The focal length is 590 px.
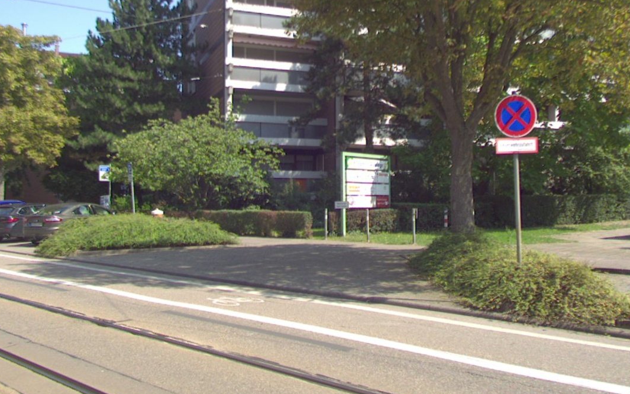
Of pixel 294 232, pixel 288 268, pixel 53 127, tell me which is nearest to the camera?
pixel 288 268

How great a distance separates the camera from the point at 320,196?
3126cm

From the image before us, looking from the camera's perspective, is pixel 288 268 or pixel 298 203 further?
pixel 298 203

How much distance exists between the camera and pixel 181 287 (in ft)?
40.7

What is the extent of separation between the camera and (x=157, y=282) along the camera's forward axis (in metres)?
13.2

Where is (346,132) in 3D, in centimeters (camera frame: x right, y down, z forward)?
(135, -271, 2552)

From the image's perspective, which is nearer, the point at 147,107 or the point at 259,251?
the point at 259,251

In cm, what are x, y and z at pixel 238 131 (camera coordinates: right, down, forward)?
(-387, -325, 2966)

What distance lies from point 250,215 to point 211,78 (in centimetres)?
934

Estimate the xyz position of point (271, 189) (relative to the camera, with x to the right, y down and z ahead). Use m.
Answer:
(-2.04, -0.34, 27.34)

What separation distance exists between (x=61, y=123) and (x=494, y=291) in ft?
92.1

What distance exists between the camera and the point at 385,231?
22.0 meters

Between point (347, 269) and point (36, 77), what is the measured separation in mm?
22441

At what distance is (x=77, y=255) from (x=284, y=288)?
27.3 feet

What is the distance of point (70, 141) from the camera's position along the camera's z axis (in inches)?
1228

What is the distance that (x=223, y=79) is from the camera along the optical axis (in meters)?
29.9

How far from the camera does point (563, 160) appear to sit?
25.4 meters

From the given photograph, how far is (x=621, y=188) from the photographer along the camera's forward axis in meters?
27.1

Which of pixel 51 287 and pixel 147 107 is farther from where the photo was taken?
pixel 147 107

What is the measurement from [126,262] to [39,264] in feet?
8.54

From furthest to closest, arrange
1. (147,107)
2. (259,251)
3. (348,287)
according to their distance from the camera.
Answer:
(147,107)
(259,251)
(348,287)

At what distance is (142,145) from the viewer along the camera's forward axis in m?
25.6

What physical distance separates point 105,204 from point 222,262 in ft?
50.6
